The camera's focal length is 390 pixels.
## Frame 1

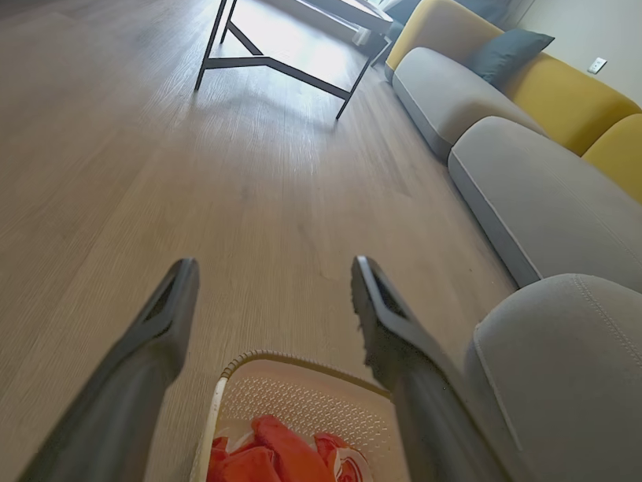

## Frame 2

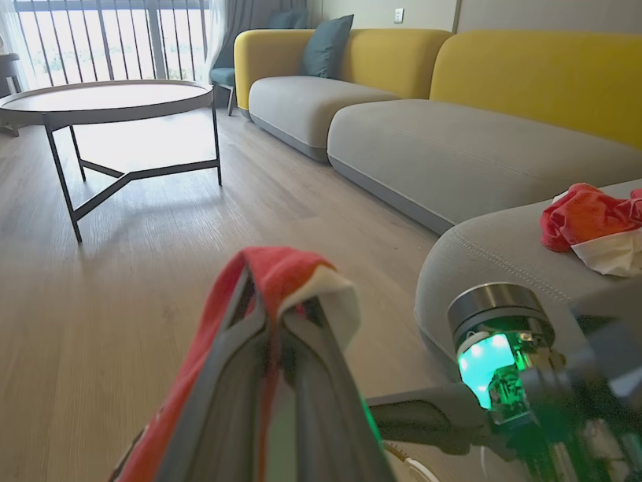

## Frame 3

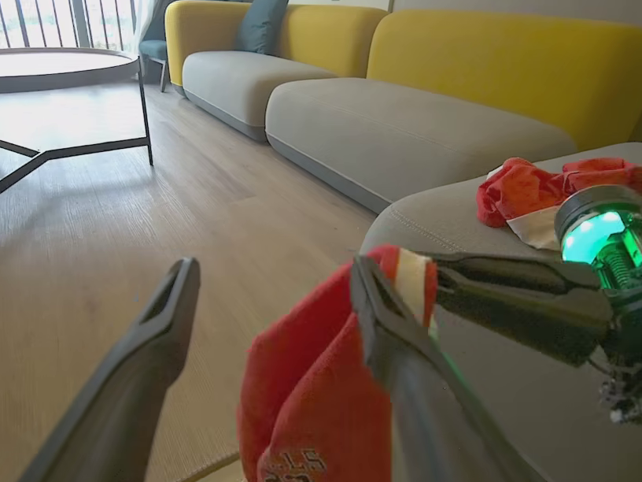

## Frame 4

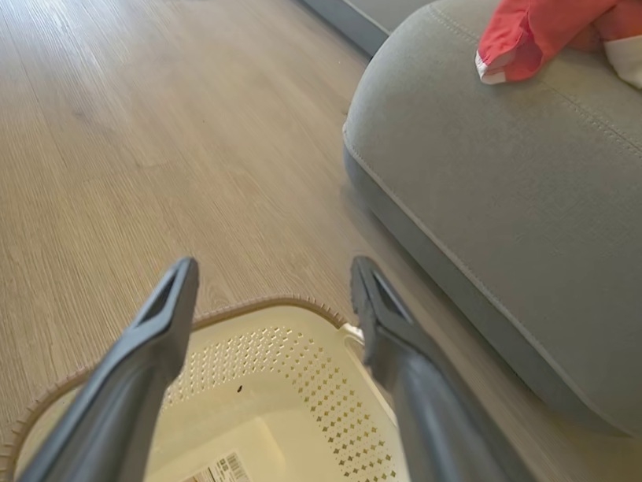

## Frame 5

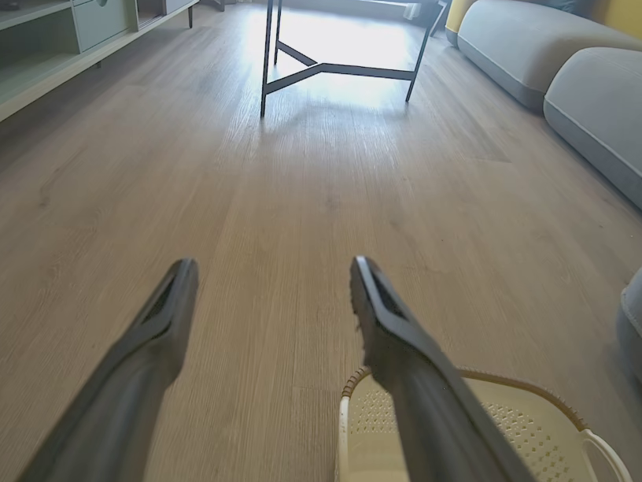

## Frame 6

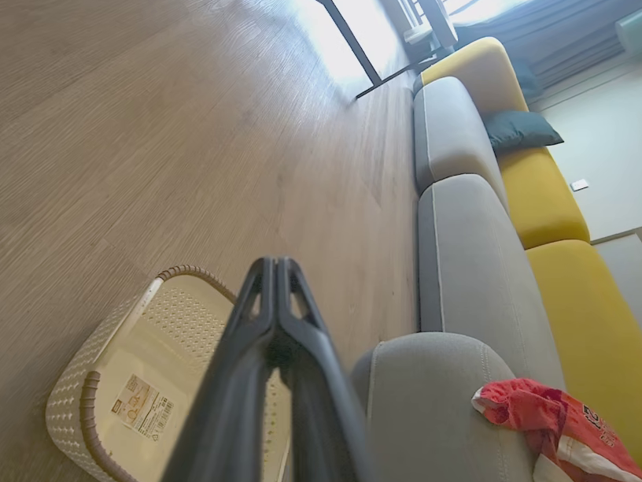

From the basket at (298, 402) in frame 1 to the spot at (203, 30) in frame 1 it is 1.95 m.
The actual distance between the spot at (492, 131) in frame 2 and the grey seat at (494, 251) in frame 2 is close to 0.78 m.
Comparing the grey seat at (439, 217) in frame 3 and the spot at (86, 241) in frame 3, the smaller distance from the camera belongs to the grey seat at (439, 217) in frame 3.
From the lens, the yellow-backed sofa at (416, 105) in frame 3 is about 1.32 m away.
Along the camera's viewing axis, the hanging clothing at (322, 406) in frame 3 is 0.14 m out.
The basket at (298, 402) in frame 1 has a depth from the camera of 0.56 m.
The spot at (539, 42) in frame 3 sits 1.31 m from the camera.
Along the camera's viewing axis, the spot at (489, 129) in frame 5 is 1.58 m out.
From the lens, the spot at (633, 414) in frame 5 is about 0.68 m away.
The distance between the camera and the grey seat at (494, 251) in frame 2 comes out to 0.67 m.
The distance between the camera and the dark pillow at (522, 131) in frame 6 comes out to 2.58 m.
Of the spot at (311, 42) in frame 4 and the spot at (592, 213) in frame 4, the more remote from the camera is the spot at (311, 42) in frame 4.
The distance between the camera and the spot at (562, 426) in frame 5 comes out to 0.49 m.
